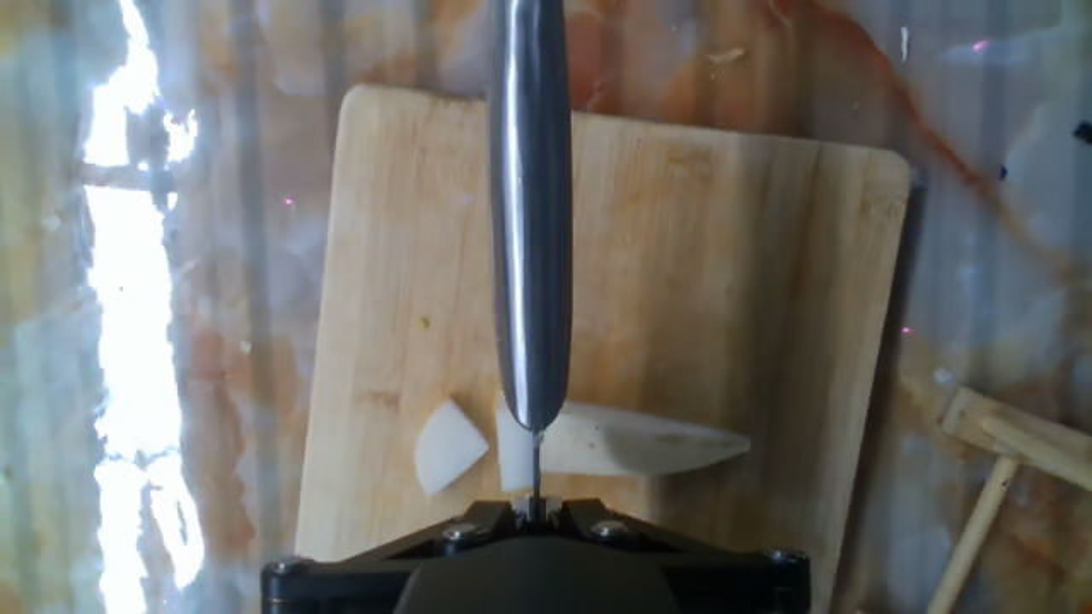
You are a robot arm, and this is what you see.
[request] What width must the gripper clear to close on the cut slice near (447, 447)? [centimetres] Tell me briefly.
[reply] The cut slice near (447, 447) is roughly 3.1 cm across.
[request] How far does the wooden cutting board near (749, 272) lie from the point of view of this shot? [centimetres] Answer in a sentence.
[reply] The wooden cutting board near (749, 272) sits 31.9 cm from the camera.
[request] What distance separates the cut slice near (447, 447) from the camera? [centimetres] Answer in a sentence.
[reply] From where the picture was taken, the cut slice near (447, 447) is about 32.8 cm away.
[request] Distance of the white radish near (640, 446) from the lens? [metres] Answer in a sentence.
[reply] From where the picture was taken, the white radish near (640, 446) is about 0.314 m away.
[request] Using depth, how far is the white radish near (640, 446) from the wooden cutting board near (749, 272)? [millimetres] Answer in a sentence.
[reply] distance from the white radish near (640, 446) to the wooden cutting board near (749, 272) is roughly 85 mm
